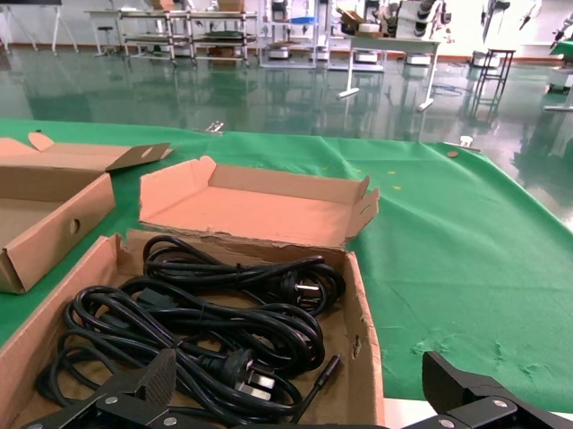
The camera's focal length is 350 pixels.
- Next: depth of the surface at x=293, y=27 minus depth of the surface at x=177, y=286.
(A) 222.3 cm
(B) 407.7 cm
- B
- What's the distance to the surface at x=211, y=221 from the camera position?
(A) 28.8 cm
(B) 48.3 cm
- B
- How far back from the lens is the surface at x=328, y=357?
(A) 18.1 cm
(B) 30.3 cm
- B
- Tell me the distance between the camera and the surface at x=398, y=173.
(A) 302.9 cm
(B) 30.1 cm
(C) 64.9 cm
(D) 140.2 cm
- C
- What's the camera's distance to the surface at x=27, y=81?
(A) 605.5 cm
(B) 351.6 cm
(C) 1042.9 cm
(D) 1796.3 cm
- B
